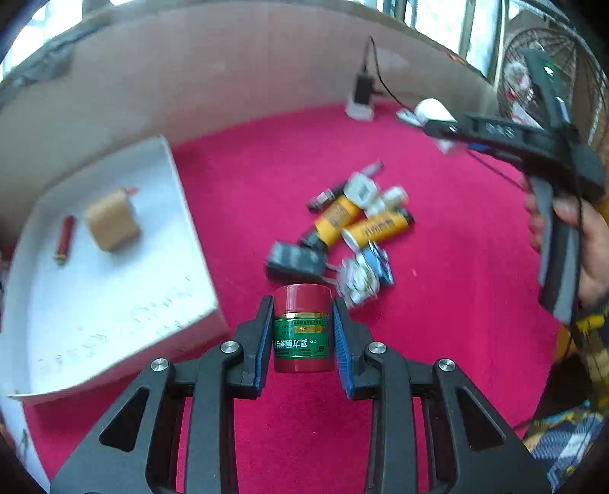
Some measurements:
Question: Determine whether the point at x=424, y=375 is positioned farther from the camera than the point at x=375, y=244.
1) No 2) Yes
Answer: 1)

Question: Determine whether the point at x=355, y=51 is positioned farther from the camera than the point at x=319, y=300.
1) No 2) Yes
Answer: 2)

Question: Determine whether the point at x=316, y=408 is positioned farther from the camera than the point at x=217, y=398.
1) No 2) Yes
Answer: 2)

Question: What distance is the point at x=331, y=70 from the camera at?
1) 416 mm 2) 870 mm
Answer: 1)

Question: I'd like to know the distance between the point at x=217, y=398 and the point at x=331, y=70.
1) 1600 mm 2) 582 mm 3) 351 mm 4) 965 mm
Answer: 2)

